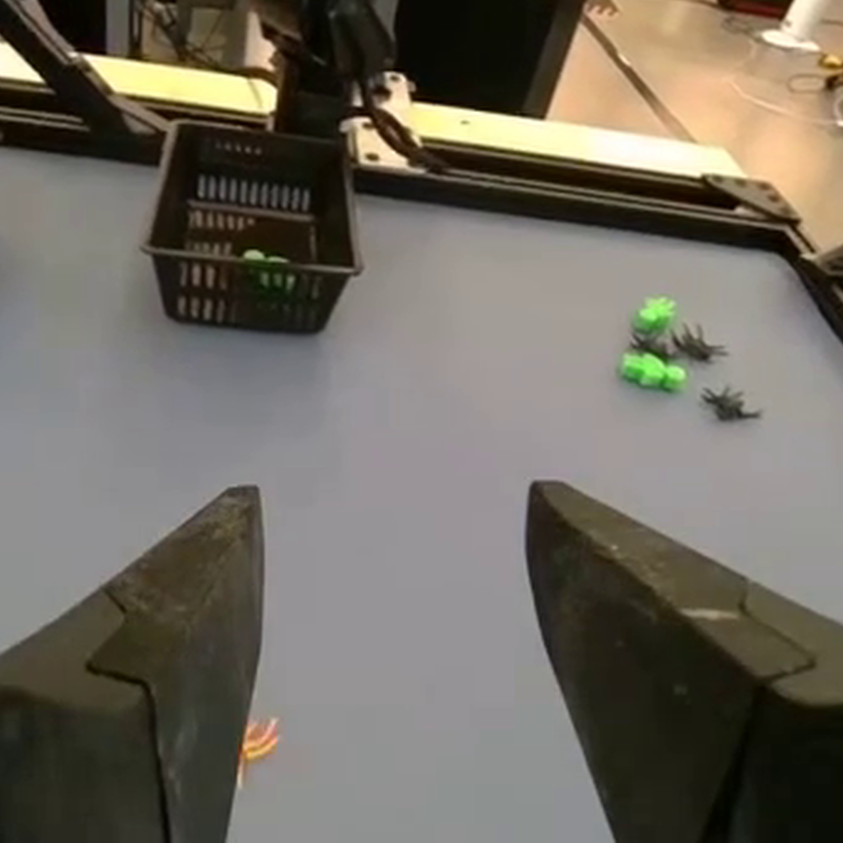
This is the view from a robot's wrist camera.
Operator: how far is the tiny black spider at pixel (698, 349) away from the gripper tips
Robot: 0.444 m
Operator: Quick check: fingertips to the orange spider at pixel (263, 742), along the approach axis, how far?
Robot: 0.119 m
Operator: Relative to the gripper's current aim, how far over and up or down is the orange spider at pixel (263, 742)?
Robot: 0.028 m to the left; 0.151 m down
